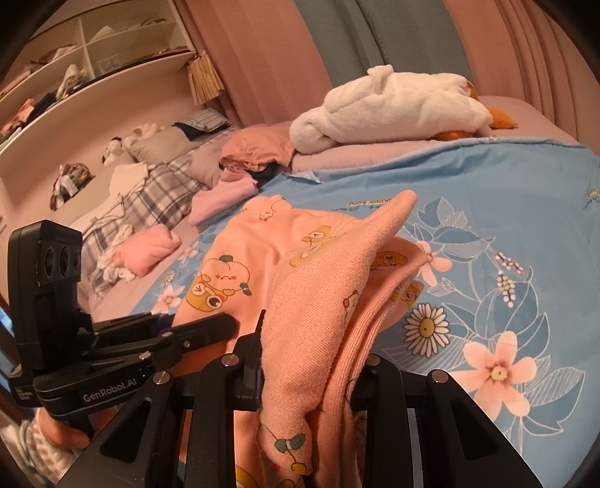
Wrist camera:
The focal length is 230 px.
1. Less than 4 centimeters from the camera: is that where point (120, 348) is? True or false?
false
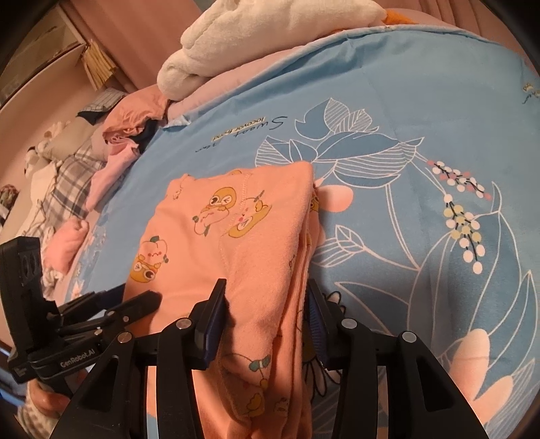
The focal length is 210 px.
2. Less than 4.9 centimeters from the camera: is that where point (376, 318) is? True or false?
false
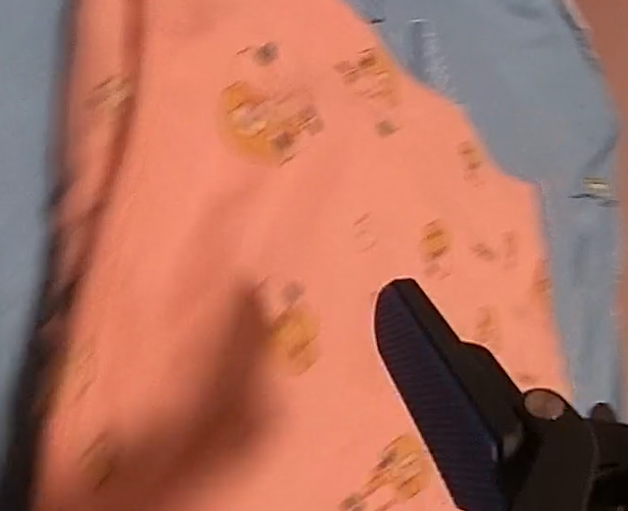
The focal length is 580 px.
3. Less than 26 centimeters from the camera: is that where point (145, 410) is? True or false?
true
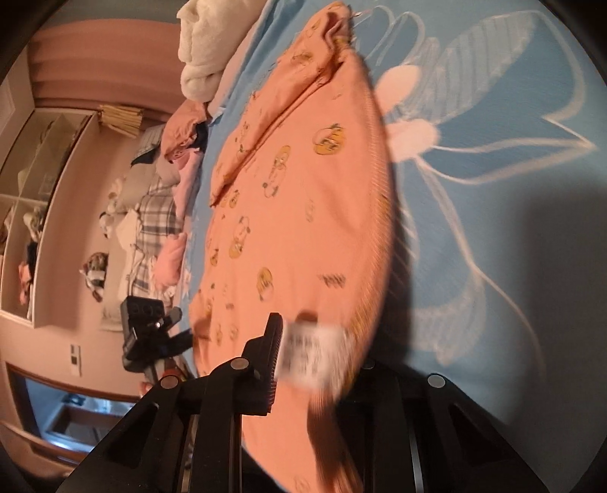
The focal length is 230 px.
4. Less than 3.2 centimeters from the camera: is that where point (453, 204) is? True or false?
false
